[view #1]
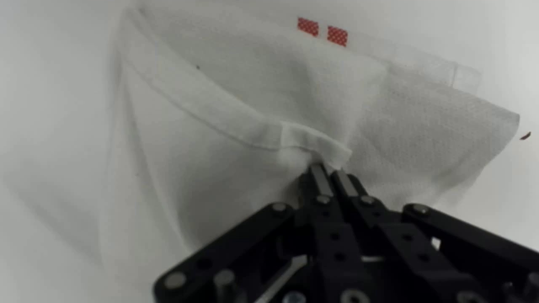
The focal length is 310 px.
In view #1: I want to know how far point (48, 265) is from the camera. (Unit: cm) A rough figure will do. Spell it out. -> eighteen centimetres
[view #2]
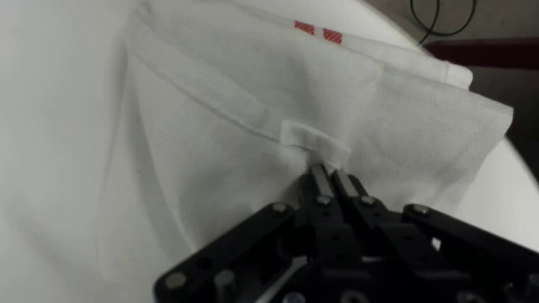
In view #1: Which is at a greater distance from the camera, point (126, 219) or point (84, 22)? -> point (126, 219)
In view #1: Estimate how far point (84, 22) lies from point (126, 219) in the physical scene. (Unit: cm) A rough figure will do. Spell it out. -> ten centimetres
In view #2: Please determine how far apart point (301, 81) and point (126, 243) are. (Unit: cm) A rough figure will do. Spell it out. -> thirteen centimetres
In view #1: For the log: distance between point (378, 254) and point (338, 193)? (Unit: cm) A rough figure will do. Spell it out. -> four centimetres
